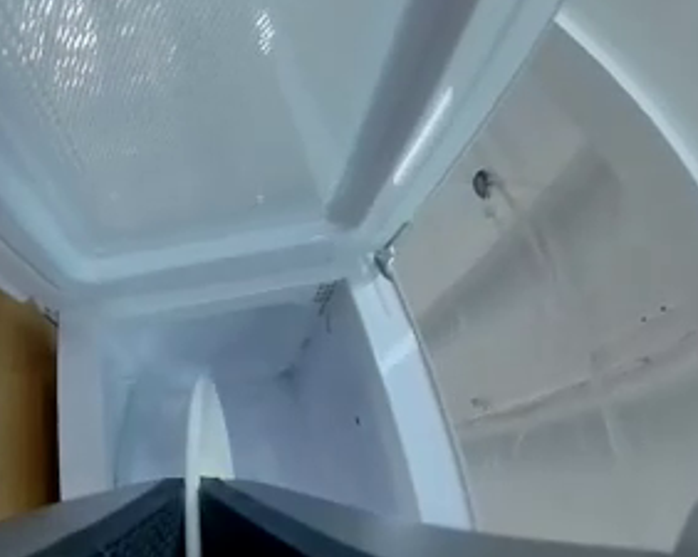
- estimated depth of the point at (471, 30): 13 centimeters
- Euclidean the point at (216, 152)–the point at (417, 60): 8 centimeters
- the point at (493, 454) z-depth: 387 centimeters
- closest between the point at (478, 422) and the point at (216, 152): The point at (216, 152)
